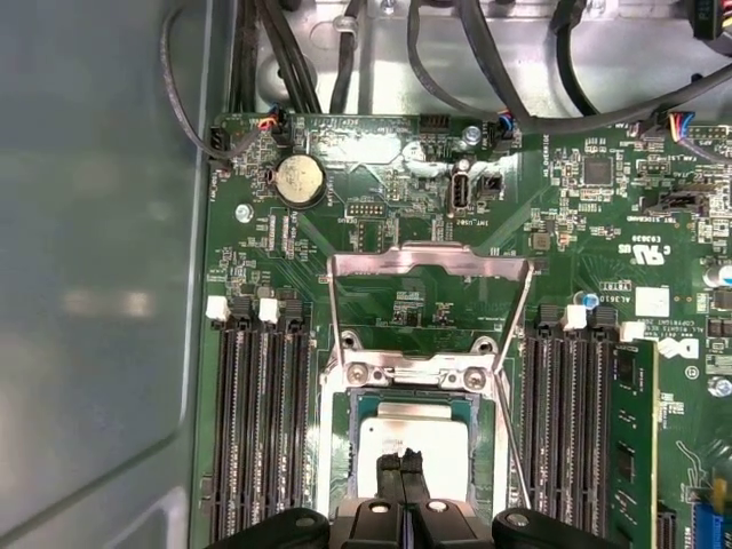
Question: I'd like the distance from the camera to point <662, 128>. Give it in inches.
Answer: Approx. 6.9 in.

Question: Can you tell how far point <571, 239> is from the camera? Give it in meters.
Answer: Approx. 0.184 m.

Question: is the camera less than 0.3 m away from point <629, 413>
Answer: Yes.

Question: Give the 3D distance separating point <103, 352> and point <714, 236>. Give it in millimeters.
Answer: Approx. 226 mm.

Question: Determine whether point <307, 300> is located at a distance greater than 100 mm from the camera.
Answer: Yes.

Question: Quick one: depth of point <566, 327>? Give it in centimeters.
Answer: Approx. 16.9 cm.

